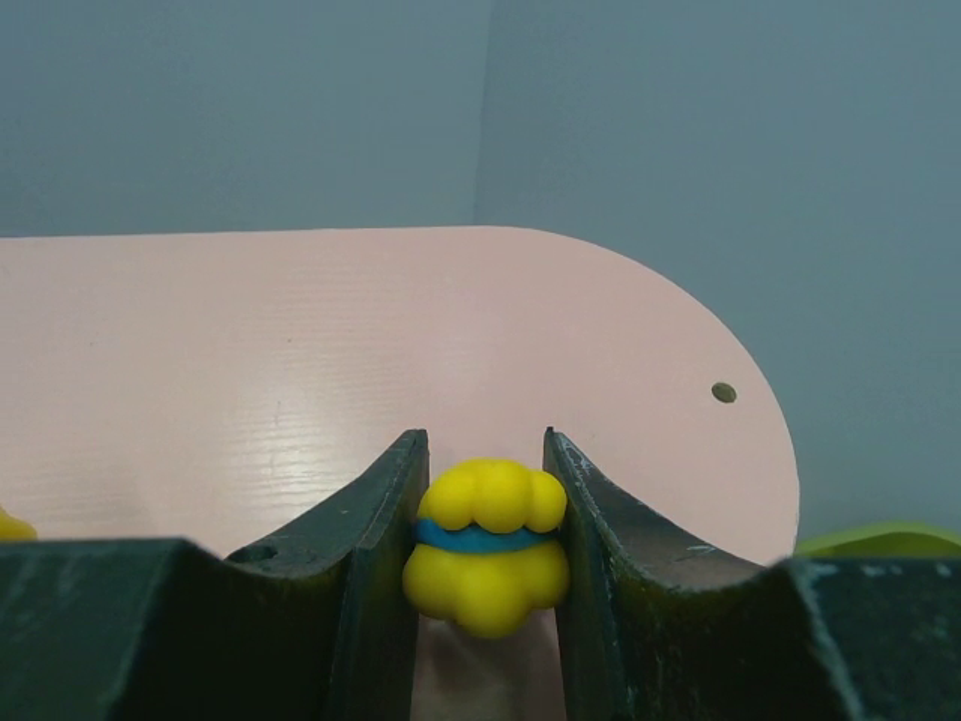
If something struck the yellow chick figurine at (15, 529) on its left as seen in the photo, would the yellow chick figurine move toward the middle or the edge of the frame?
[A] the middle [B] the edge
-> A
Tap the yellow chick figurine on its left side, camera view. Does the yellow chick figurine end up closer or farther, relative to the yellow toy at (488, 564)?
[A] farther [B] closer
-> B
